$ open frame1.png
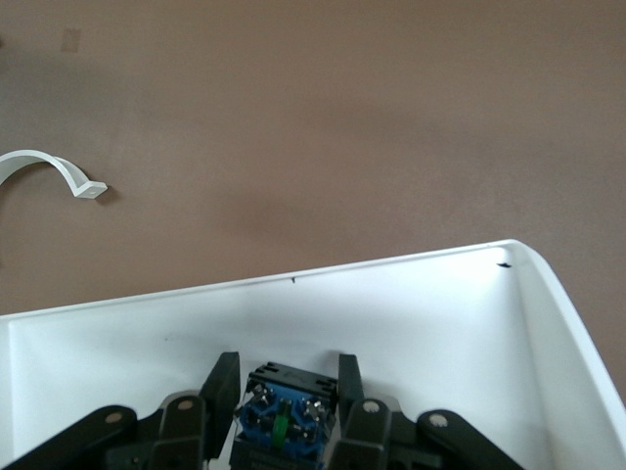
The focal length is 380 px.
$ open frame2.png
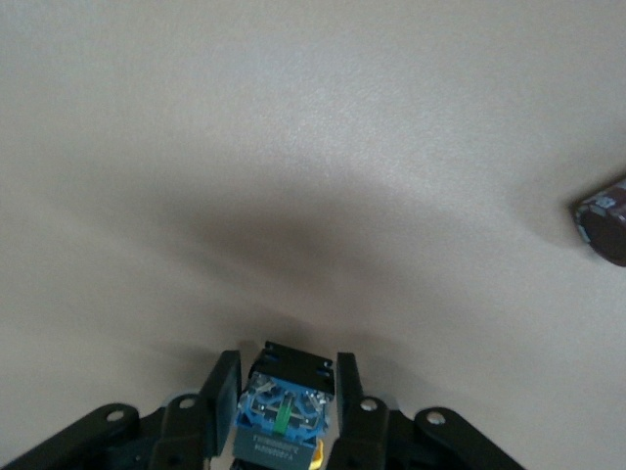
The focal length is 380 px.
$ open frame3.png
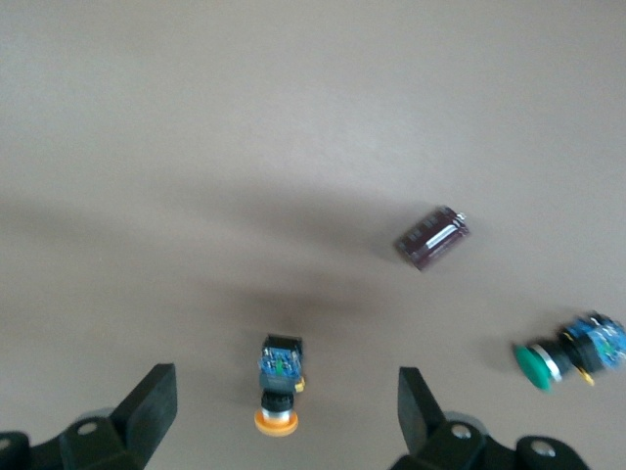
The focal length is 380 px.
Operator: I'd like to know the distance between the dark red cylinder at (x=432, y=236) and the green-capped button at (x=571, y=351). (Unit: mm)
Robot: 151 millimeters
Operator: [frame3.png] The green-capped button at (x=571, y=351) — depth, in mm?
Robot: 308 millimeters
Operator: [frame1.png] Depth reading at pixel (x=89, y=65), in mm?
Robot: 452 millimeters
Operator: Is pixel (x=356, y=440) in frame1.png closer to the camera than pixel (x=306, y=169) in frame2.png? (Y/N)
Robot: Y
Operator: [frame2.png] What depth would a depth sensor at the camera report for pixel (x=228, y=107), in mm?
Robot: 156 millimeters
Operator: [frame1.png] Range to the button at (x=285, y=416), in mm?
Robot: 138 millimeters
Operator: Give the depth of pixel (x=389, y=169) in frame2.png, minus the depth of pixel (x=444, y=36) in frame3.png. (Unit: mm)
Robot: -140 millimeters
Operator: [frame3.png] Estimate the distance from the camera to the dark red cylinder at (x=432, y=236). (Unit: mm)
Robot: 299 millimeters
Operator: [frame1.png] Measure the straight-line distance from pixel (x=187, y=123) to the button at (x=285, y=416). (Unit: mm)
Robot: 369 millimeters
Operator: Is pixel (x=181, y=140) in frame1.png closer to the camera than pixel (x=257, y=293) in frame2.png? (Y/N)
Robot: N
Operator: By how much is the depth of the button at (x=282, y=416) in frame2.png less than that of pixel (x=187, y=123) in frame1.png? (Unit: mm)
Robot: 276 millimeters
